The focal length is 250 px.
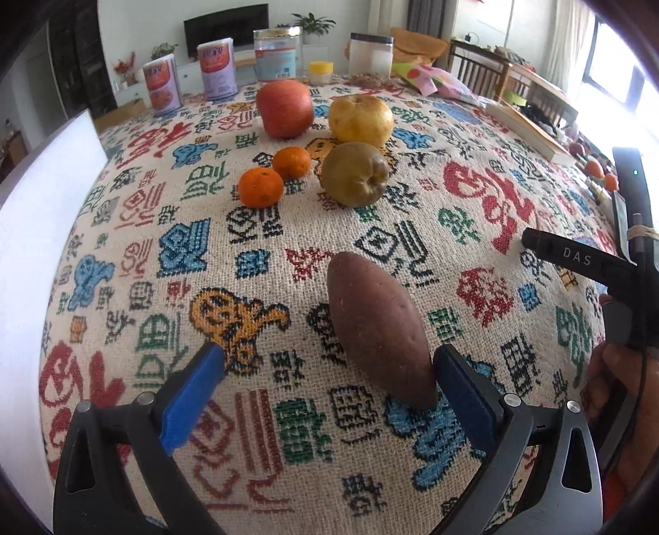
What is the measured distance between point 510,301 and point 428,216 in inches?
3.60

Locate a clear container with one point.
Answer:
(371, 54)

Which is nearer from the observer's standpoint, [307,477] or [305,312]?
[307,477]

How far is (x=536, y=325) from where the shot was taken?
134 millimetres

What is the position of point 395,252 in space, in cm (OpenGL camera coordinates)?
(4.6, 1.3, -16.5)

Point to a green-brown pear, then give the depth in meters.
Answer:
(355, 174), 0.157 meters

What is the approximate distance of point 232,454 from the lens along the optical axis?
0.309 feet

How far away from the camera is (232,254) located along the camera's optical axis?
6.30 inches

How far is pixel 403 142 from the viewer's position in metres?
0.26

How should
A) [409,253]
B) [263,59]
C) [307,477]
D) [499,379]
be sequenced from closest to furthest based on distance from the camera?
1. [307,477]
2. [499,379]
3. [409,253]
4. [263,59]

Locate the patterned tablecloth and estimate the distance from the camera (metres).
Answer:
(165, 247), 0.163 metres

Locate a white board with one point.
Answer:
(37, 247)

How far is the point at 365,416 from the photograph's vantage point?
10.8cm

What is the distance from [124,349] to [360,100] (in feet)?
0.95

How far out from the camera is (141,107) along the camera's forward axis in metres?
1.67

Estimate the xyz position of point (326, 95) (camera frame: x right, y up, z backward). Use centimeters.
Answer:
(0.1, 29.5, -35.1)

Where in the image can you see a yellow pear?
[361, 119]

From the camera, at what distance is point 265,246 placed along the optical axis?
0.16 metres

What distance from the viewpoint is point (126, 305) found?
5.32 inches

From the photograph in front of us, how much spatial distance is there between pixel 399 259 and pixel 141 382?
0.18 m

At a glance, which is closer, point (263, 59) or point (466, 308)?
point (466, 308)

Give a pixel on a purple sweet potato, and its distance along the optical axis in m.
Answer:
(379, 329), 0.103 m

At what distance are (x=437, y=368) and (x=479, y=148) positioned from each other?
28.6 cm
